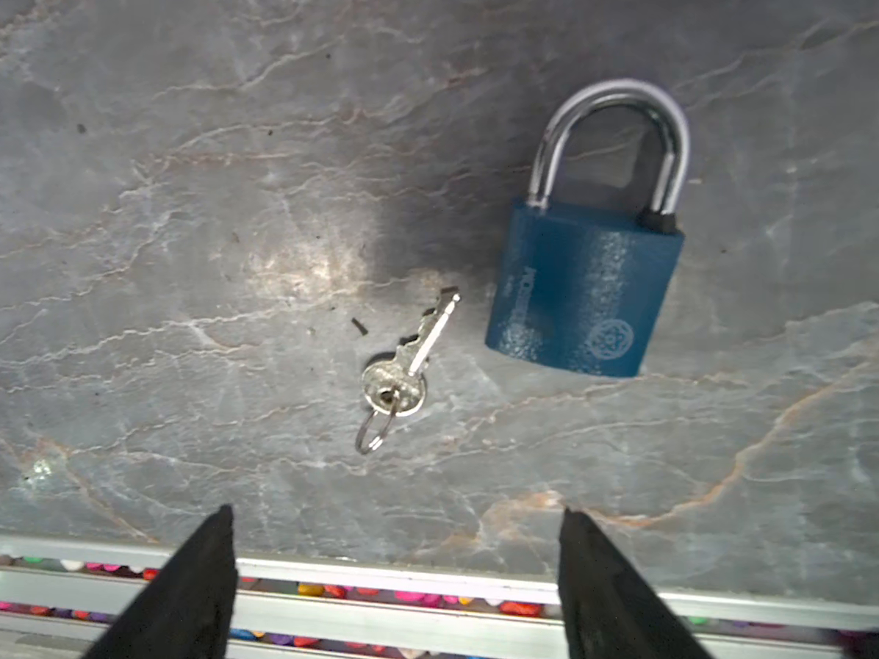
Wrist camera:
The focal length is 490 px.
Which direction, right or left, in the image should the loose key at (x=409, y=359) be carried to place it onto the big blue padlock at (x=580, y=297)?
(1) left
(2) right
2

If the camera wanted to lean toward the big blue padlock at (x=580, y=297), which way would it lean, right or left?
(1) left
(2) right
2

